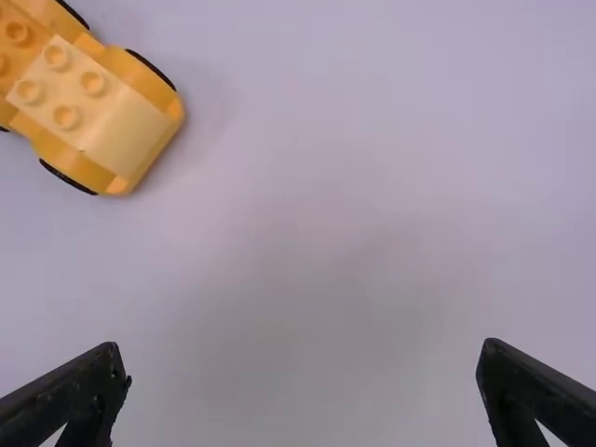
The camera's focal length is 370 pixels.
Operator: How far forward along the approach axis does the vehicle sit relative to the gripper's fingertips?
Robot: about 7.3 cm
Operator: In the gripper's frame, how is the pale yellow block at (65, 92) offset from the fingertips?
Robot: 8.8 cm left, 5.9 cm up, 7.3 cm forward
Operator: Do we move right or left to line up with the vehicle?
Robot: left
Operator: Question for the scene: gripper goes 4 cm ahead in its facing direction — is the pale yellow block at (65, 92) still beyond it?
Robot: yes
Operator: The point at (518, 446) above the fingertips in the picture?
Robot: no
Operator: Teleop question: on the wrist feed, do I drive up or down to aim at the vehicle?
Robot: up
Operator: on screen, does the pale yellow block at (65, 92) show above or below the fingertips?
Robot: above
